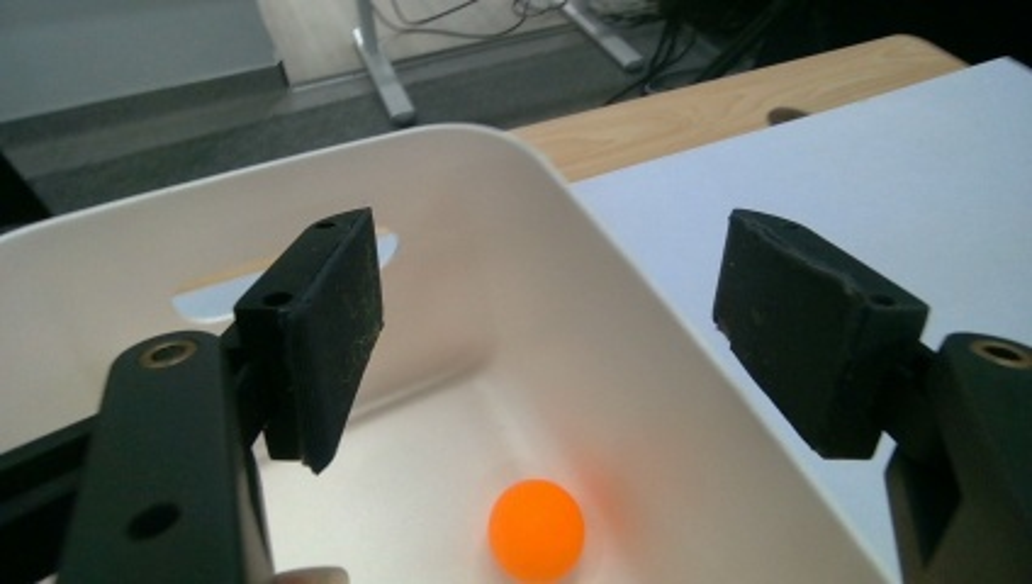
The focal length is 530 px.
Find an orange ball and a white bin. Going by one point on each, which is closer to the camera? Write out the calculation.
Orange ball: at (536, 531), depth ≈ 23.3 cm
White bin: at (634, 329), depth ≈ 16.0 cm
Compare the depths: 16.0 < 23.3
Closer: white bin
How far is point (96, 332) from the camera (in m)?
0.176
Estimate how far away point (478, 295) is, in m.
0.247
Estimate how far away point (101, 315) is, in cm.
17.4
